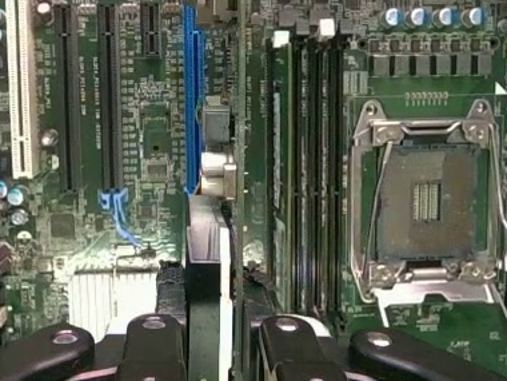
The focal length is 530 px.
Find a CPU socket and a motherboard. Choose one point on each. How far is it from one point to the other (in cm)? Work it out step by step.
CPU socket: pixel (424, 203), depth ~ 26.4 cm
Motherboard: pixel (402, 60), depth ~ 25.2 cm
Difference in the image plane ~ 7.3 cm
Depth difference = 26.4 - 25.2 = 1.2 cm
Total distance = sqrt(difference in the image plane**2 + depth difference**2) = sqrt(7.3**2 + 1.2**2) = 7.4 cm
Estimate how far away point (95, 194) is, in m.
0.260
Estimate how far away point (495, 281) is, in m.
0.269
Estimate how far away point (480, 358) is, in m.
0.274
